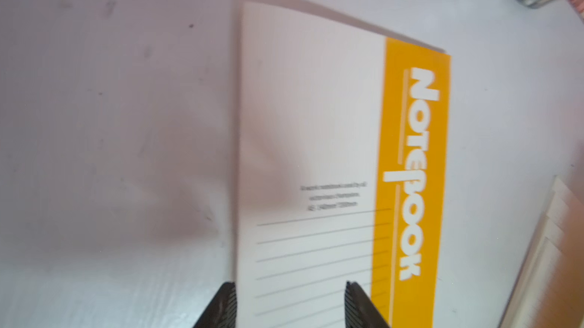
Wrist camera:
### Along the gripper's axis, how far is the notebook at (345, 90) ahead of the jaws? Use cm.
About 7.5 centimetres

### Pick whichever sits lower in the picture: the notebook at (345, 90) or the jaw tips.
The jaw tips

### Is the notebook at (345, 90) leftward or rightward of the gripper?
Right

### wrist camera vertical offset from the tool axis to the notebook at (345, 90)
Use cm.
5.6 centimetres up

